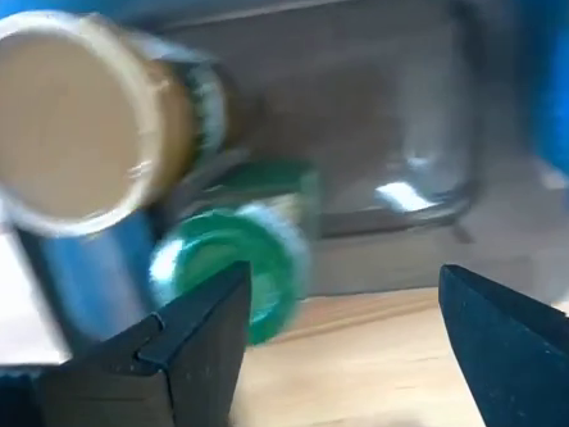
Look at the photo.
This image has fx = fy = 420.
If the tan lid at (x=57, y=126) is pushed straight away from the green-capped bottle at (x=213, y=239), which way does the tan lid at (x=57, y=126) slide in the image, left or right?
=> left
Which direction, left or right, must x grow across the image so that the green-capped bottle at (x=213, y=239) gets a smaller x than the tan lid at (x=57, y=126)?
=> left
